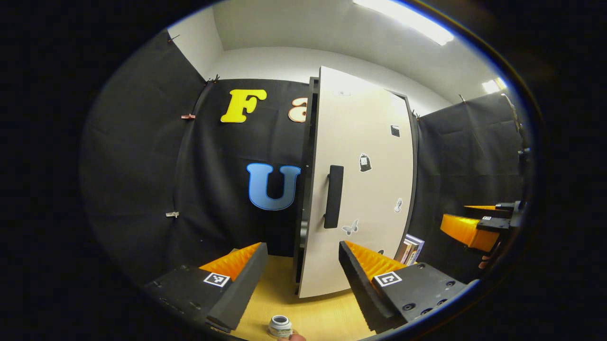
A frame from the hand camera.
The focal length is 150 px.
**Work out which of pixel (382, 67) and pixel (221, 238) is closer to the camera.**
Pixel (221, 238)

**pixel (212, 201) further than 30 centimeters from cam
Answer yes or no.**
Yes

**Estimate how far from the lens pixel (386, 75) is. Roughly is fine.**
Roughly 108 centimeters

**What is the Euclidean distance between pixel (382, 67) and pixel (225, 159)? Roughly is fine.**
Roughly 180 centimeters

**What distance is pixel (287, 133) from the camera at? Roughly is fine.**
Roughly 90 centimeters

**Ranking pixel (225, 159) and pixel (420, 129) by distance from the camera, which comes out farther?**
Pixel (420, 129)

